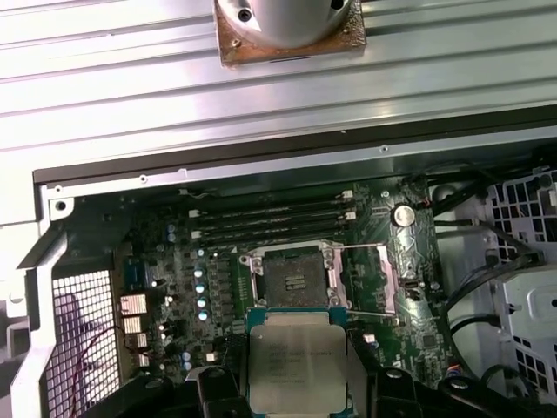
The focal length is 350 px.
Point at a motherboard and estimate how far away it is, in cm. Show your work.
Pixel: (211, 256)
Edges: (121, 297), (441, 280)
Size in pixels = √((441 − 121)² + (297 − 280)²) = 320 px
Actual size ≈ 30.1 cm
Distance from the camera = focal length × actual size ÷ size in pixels = 350 × 30.1 ÷ 320 = 32.9 cm
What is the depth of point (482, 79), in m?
0.364
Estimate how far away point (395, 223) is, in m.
0.336
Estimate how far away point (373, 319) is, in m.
0.334
